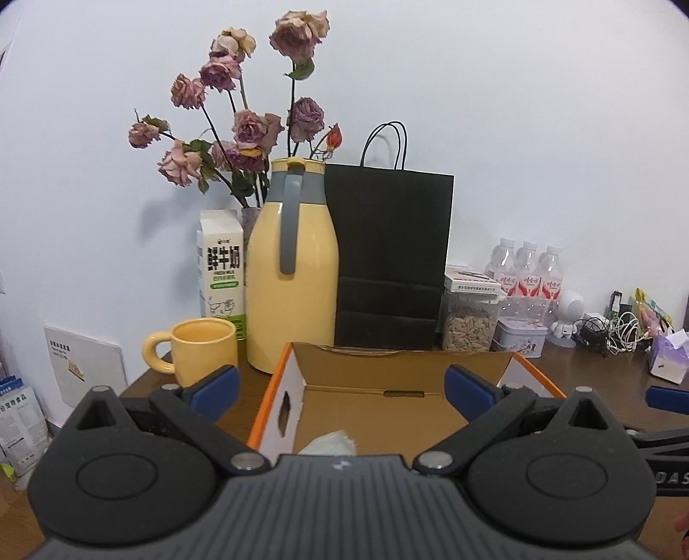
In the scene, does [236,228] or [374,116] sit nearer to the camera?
[236,228]

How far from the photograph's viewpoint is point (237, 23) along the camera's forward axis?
55.2 centimetres

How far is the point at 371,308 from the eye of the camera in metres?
0.58

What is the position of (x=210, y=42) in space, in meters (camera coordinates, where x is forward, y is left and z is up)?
(0.566, 0.322, 0.601)

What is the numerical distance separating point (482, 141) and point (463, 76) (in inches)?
6.40

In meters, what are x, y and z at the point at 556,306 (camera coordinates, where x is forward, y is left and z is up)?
(0.635, -0.504, -0.044)

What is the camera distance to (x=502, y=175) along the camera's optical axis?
61.9cm

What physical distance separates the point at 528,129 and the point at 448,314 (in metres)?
0.48

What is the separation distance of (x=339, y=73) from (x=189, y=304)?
2.102 ft

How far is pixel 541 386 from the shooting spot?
33.8 cm

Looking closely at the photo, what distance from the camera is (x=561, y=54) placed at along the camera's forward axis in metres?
0.52

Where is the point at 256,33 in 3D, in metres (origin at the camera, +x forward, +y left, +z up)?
(0.561, 0.201, 0.597)

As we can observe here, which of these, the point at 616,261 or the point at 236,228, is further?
the point at 616,261

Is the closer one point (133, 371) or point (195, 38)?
point (195, 38)

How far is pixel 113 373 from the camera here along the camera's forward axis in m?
0.79

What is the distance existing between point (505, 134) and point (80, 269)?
3.900ft

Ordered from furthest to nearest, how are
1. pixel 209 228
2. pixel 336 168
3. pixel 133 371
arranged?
1. pixel 133 371
2. pixel 336 168
3. pixel 209 228

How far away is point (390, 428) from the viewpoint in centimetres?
36.0

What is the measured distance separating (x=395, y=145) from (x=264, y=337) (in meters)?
0.46

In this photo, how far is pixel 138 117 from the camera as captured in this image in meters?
0.62

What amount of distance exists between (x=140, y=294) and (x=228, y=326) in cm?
46.7

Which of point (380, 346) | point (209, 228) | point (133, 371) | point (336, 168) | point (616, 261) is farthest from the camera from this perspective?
point (133, 371)

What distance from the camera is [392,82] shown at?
0.58m
